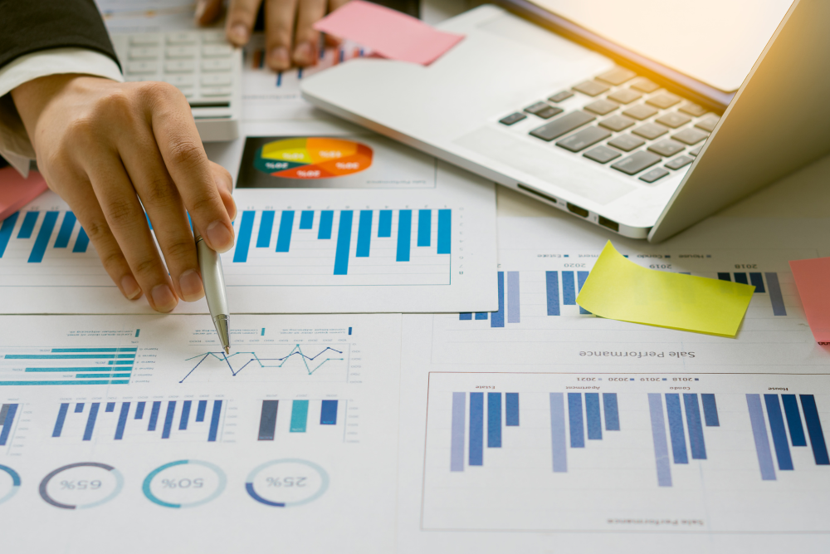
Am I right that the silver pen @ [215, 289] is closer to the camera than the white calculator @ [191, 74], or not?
yes

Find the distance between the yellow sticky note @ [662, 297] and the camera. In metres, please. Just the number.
0.420

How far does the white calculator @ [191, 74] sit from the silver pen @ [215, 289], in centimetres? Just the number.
20.4

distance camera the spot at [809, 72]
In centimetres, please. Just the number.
39.7

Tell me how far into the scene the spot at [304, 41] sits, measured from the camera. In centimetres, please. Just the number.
59.5

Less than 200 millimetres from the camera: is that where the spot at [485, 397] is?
no

